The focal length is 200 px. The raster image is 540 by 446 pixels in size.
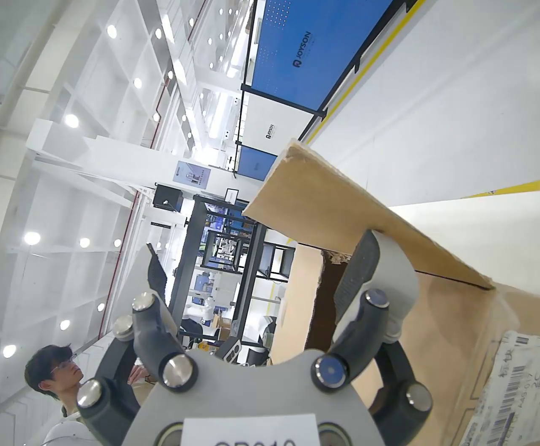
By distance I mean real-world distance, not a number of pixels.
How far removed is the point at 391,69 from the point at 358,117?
16.96 inches

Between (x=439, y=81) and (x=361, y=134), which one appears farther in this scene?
(x=361, y=134)

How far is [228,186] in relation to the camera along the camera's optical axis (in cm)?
400.2

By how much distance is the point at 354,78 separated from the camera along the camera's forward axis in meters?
2.118

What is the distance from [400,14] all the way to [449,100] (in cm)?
117.7

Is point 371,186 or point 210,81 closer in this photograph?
point 371,186

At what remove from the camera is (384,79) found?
1586mm

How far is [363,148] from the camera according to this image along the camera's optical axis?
166.4 cm

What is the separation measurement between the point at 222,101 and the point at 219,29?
5.457 ft

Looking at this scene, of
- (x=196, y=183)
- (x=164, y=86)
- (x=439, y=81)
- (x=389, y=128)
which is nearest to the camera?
(x=439, y=81)

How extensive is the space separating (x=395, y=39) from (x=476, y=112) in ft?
3.968

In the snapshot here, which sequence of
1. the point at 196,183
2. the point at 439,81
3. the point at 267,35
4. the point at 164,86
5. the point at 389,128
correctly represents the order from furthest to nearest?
1. the point at 164,86
2. the point at 196,183
3. the point at 267,35
4. the point at 389,128
5. the point at 439,81

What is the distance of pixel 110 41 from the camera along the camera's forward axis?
3.677 metres

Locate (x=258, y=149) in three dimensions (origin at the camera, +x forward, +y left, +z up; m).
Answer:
(3.513, 0.210, 1.228)

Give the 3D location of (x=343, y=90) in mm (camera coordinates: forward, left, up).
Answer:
(2332, -853, 1534)

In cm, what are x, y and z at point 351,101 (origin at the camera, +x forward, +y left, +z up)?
(207.5, -83.9, 124.2)

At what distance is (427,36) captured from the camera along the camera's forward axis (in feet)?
3.885

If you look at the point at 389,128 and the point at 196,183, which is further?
the point at 196,183

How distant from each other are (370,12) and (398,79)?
2.171 feet

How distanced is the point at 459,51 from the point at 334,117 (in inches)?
59.65

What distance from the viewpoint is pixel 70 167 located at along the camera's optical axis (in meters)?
3.710

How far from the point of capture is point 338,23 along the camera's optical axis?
5.283 ft

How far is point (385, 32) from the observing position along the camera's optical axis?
5.497ft
